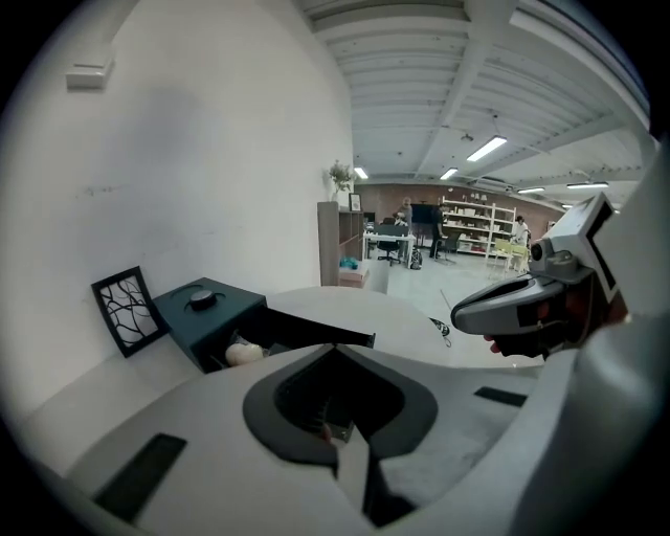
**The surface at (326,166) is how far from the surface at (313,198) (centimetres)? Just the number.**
31.8

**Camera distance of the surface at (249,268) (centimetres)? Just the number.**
50.7

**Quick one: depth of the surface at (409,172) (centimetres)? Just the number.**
394.3

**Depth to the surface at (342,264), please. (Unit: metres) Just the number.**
1.429

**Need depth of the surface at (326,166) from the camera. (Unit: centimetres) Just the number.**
98.9

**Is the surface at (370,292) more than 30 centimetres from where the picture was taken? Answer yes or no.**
Yes.

